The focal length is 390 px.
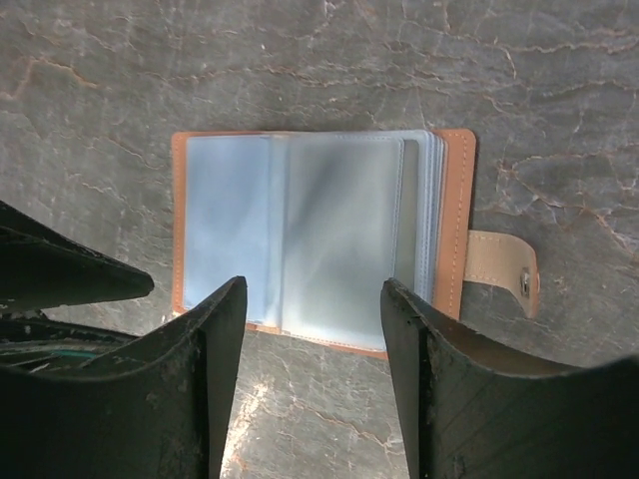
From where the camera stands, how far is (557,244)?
0.496ft

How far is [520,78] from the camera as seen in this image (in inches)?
5.98

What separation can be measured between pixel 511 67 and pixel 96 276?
0.635 ft

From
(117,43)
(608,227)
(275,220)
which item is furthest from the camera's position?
(117,43)

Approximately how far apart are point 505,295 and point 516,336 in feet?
0.06

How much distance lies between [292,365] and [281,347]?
0.44 inches

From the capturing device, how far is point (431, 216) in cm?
16.7

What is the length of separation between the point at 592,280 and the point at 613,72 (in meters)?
0.08

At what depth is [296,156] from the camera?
18.4 cm

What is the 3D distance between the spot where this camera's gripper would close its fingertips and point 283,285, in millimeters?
49

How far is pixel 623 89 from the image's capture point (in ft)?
0.45

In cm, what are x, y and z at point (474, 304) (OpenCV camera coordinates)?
(6.7, 2.7, 16.6)

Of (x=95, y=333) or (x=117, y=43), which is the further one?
(x=117, y=43)

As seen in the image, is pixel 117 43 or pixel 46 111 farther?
pixel 46 111

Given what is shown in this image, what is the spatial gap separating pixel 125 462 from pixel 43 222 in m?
0.30

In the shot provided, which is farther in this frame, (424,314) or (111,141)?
(111,141)

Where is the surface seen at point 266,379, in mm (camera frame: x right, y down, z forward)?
(-29, 78, 218)

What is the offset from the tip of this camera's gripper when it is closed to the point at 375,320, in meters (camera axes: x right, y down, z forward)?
(0.028, 0.018, 0.026)

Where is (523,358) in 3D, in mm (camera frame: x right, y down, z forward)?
(40, 23, 75)

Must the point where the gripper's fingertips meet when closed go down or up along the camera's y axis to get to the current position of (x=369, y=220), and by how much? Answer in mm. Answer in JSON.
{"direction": "up", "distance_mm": 27}

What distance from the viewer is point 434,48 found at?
0.540ft

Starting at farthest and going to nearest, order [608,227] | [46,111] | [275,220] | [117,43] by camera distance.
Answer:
[46,111] → [117,43] → [275,220] → [608,227]

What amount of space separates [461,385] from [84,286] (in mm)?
166

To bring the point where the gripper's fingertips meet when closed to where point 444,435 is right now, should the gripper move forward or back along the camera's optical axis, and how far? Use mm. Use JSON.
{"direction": "back", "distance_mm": 72}

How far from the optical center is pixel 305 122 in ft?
0.64

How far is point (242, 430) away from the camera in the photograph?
229 mm

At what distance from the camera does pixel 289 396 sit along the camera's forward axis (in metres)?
0.21
